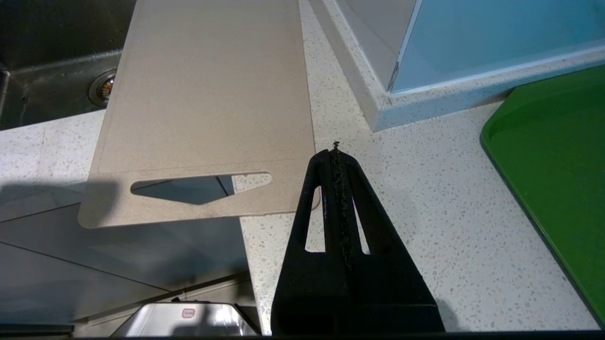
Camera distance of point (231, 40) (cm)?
43.7

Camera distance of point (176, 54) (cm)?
43.1

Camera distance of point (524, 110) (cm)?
34.7

